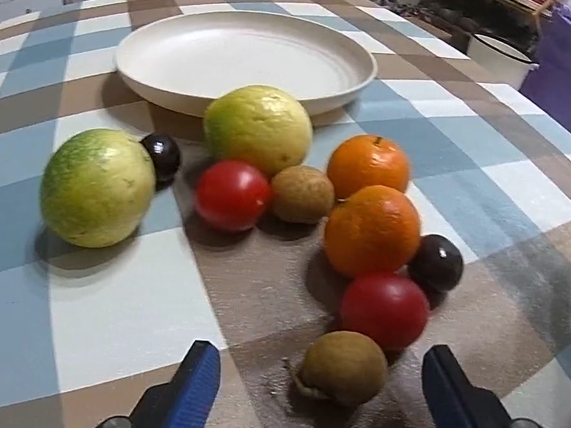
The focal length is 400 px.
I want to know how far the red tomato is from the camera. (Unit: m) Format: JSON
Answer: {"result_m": 0.134}
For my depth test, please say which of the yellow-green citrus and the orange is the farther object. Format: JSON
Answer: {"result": "yellow-green citrus"}
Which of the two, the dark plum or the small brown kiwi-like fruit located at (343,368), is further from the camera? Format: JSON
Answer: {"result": "dark plum"}
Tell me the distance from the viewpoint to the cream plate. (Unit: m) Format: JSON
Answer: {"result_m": 0.285}
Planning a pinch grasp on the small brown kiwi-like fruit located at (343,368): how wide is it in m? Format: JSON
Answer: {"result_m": 0.028}
